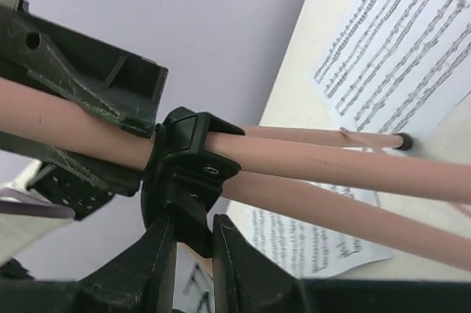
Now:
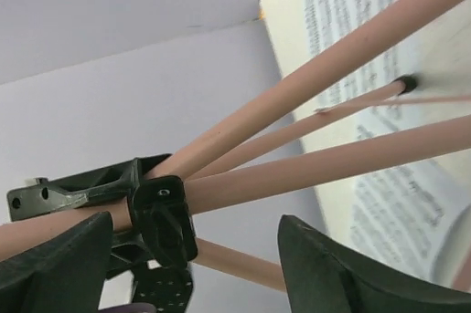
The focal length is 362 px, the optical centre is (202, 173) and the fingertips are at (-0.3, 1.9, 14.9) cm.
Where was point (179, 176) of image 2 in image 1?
[241, 167]
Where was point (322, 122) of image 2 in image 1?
[341, 142]
